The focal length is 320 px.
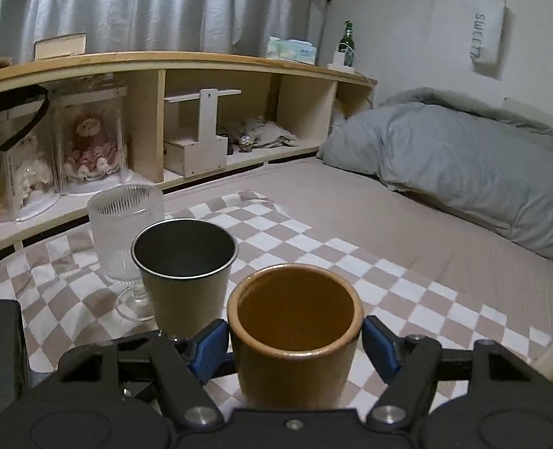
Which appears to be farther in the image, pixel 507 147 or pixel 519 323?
pixel 507 147

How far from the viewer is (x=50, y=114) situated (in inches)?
20.46

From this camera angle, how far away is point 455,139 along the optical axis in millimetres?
875

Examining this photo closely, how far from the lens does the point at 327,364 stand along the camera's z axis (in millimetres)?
118

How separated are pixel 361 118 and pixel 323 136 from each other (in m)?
0.185

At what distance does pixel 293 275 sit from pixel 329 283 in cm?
2.1

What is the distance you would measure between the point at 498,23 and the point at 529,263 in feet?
2.891

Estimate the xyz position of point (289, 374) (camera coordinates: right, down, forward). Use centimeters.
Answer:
(0.4, 5.9, 11.8)

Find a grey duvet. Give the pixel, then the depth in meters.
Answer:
(484,160), 0.811 meters

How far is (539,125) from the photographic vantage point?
0.854 m

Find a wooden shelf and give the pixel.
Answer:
(204, 70)

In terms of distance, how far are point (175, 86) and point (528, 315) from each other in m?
1.044

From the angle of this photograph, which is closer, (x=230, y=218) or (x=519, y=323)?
(x=519, y=323)

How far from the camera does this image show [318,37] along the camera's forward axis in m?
1.372

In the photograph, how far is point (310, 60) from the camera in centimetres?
103.3

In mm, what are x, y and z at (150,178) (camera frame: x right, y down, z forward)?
(-291, -108, 696)

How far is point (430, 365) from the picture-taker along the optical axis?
0.072 m

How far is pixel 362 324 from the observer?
129 millimetres

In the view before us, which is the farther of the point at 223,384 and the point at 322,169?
the point at 322,169
